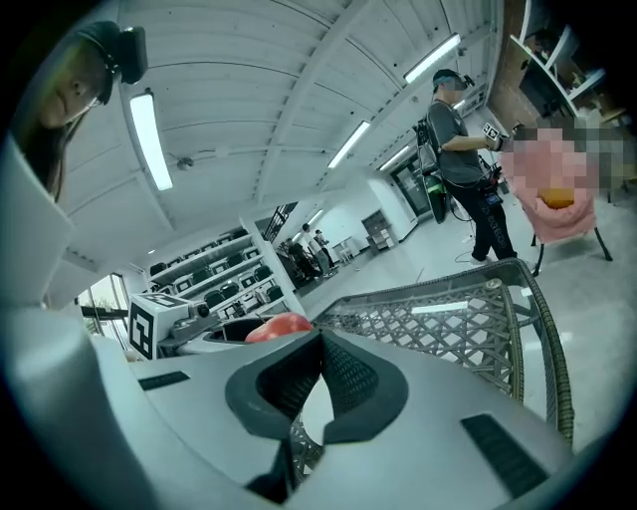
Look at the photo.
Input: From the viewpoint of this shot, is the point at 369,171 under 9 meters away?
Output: yes
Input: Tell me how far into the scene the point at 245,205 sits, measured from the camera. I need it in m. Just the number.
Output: 3.21
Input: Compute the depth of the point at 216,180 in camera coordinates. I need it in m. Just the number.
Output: 2.20
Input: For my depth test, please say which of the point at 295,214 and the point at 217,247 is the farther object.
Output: point at 295,214
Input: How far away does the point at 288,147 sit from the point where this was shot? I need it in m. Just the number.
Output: 2.30
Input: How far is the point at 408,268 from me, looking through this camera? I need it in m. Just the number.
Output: 2.30
